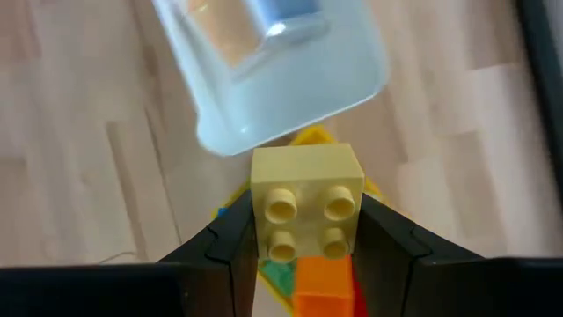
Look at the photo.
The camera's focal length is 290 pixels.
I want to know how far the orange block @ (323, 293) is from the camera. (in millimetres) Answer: Looks like 159 millimetres.
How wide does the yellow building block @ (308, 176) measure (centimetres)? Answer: Around 3 centimetres, I'd say.
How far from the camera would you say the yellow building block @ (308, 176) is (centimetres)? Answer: The camera is 8 centimetres from the yellow building block @ (308, 176).
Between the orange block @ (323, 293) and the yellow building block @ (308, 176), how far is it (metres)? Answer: About 0.11 metres apart.
